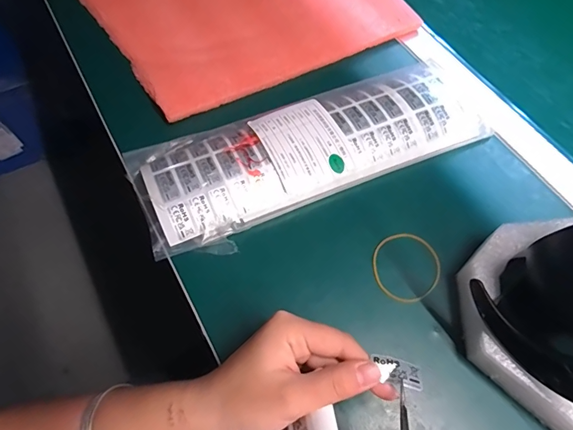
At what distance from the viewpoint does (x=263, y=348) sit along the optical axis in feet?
0.819

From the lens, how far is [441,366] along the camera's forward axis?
31.3 cm

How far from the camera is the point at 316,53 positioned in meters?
0.459

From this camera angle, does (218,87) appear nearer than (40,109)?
Yes

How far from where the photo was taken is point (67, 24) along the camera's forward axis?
48.9 centimetres

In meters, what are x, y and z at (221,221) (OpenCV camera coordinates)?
(-0.057, 0.006, 0.349)

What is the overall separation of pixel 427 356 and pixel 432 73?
29.2cm

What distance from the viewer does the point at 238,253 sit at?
0.351 metres

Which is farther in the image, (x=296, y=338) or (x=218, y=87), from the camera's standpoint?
(x=218, y=87)

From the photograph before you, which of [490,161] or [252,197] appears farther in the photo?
[490,161]

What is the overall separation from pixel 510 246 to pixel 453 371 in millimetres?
108

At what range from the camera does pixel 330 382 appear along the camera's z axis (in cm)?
23.1

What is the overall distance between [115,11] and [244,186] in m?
0.304

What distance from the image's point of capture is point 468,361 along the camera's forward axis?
0.313 m

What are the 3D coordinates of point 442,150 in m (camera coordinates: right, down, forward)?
(0.157, -0.065, 0.402)

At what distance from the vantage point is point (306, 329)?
252 millimetres

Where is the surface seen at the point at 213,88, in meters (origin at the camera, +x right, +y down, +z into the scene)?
(-0.077, -0.133, 0.424)

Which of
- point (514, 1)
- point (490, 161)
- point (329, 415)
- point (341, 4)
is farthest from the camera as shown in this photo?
point (514, 1)

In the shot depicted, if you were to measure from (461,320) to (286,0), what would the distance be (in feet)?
1.362

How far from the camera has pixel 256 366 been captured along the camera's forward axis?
245 millimetres

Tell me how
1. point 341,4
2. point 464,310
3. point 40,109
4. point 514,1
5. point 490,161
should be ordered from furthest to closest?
point 40,109 → point 514,1 → point 341,4 → point 490,161 → point 464,310

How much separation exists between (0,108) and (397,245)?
115.0cm

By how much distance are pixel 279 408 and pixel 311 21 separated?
42.7cm
